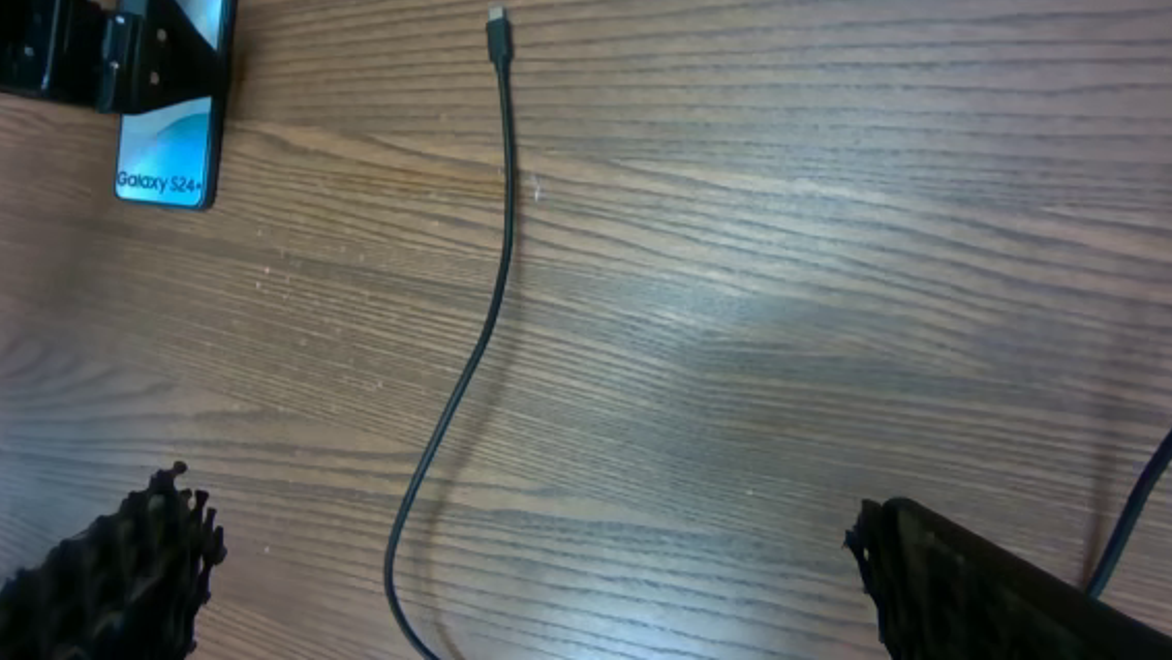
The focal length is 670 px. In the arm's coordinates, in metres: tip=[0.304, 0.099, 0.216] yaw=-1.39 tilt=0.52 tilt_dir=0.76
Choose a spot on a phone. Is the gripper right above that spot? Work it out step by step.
Phone: at (170, 141)
Spot straight below the gripper: (697, 362)
Gap right in the picture: about -0.310 m
Gap up in the picture: about 0.121 m
Picture right, in the arm's axes = (cos(yaw), sin(yaw)) = (cos(-1.39), sin(-1.39)) = (0.180, -0.984)
Picture up, in the arm's axes = (-sin(yaw), cos(yaw)) = (0.984, 0.180)
Move = gap right * picture right + gap up * picture up = -0.310 * (0.180, -0.984) + 0.121 * (0.984, 0.180) = (0.063, 0.327) m
New position = tip + move = (0.304, 0.099) + (0.063, 0.327) = (0.367, 0.426) m
Length of the move = sqrt(0.063^2 + 0.327^2) = 0.333 m
Lined up (within 0.02 m)? 0.333 >= 0.02, so no
